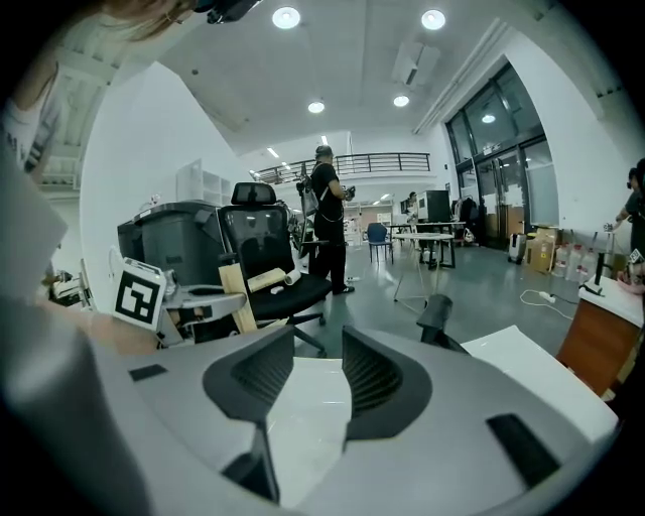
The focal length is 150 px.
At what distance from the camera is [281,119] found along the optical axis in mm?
4405

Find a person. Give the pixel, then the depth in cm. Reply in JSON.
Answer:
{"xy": [327, 218], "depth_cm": 136.5}

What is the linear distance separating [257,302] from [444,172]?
6.183 m

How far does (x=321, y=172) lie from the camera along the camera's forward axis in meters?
1.273

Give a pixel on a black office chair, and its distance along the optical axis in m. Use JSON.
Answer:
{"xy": [264, 247], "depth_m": 1.080}

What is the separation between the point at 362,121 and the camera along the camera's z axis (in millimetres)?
4533

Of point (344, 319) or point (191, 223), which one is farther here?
point (344, 319)

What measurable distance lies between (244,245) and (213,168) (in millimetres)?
2417

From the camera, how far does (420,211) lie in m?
2.086

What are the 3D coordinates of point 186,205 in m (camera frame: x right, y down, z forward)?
(-0.783, -0.293, 0.695)

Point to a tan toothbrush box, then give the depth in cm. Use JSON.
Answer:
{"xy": [233, 275], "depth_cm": 23.1}

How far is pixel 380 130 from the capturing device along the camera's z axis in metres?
4.675

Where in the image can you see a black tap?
(434, 317)

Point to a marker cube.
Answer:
(142, 292)

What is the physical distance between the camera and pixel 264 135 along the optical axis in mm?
5038

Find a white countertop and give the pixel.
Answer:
(301, 423)

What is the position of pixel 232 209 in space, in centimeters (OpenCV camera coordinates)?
(-63.5, -33.1, 97.9)

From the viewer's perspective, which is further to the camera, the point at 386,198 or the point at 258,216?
the point at 386,198

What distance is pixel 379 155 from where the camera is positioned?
192.69 inches

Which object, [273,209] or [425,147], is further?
[425,147]

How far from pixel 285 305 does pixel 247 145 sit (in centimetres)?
755.2

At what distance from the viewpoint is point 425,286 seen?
1.551m

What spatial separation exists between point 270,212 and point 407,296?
1.531 m
